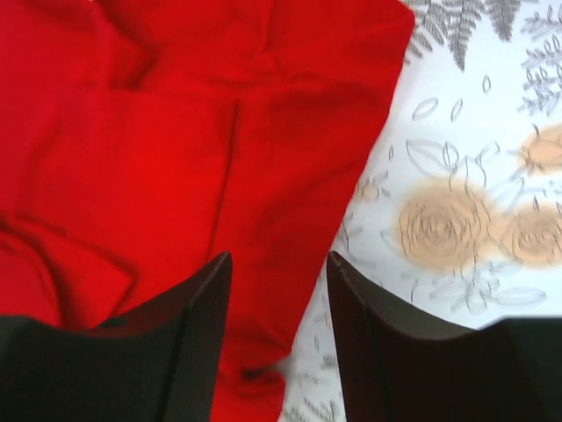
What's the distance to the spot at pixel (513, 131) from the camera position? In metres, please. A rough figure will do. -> 0.15 m.
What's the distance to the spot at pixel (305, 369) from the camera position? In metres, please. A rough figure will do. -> 0.21 m.
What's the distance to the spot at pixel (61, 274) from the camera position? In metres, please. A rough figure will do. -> 0.23 m.
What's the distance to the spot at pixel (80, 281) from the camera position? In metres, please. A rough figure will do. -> 0.22 m.
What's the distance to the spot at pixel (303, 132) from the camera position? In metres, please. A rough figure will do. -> 0.17 m.
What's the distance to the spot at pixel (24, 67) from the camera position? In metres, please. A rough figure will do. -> 0.21 m.
